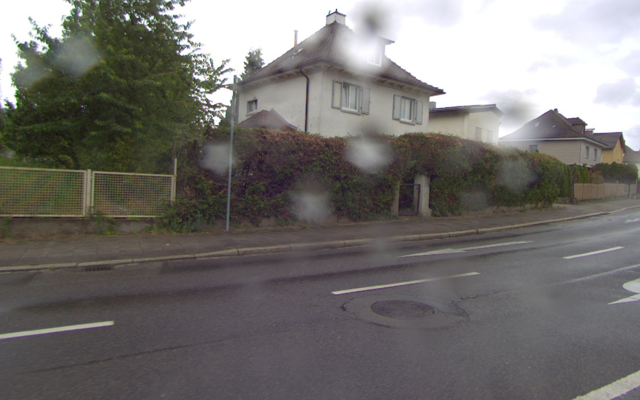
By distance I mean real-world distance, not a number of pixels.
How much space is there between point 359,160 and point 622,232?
7.87 m

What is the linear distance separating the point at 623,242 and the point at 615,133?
69.7 metres

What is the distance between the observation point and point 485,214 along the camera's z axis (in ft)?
49.8

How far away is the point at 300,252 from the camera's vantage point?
39.3 feet

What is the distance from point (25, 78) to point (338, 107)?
12956 mm

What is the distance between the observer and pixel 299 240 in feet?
30.8

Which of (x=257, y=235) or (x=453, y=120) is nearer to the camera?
(x=257, y=235)

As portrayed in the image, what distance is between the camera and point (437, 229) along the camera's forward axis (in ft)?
38.9

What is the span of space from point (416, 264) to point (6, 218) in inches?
480

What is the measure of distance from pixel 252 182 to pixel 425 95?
1660cm

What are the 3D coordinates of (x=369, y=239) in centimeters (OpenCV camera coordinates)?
(118, 91, 1008)

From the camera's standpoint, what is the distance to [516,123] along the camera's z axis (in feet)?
175

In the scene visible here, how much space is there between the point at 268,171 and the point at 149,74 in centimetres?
394

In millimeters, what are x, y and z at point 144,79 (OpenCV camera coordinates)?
(-4979, -3284, 11417)

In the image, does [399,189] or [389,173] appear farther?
[399,189]

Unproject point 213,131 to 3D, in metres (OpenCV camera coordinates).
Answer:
(-2.70, -1.67, 10.30)

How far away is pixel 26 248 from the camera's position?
7.17 metres

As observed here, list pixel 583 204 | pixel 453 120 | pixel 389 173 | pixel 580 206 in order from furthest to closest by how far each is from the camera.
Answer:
pixel 453 120 → pixel 583 204 → pixel 580 206 → pixel 389 173

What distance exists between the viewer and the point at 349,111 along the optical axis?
20.7 m

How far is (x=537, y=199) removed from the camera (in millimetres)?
21615

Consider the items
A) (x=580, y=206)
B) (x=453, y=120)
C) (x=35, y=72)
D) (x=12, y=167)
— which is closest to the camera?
(x=12, y=167)

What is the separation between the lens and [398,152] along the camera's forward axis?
13.6 m
